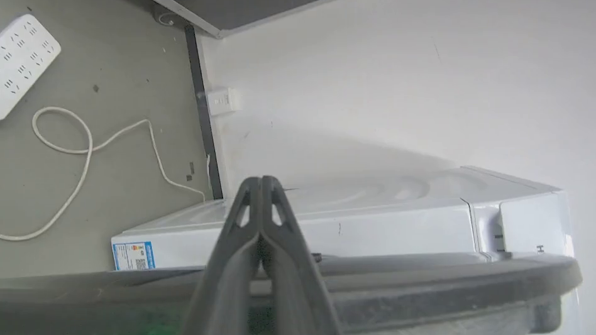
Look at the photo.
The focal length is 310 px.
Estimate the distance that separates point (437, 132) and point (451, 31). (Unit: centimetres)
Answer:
The distance is about 32.8 cm.
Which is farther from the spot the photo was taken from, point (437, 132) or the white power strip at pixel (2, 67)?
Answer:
Point (437, 132) is more distant.
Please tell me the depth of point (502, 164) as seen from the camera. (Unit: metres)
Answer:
0.981 m.
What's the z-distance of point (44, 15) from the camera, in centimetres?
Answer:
Somewhere near 60.8 cm.
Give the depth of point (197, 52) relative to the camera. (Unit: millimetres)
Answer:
The depth is 1204 mm.
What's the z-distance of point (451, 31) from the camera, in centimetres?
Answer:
Maybe 101.7 cm.
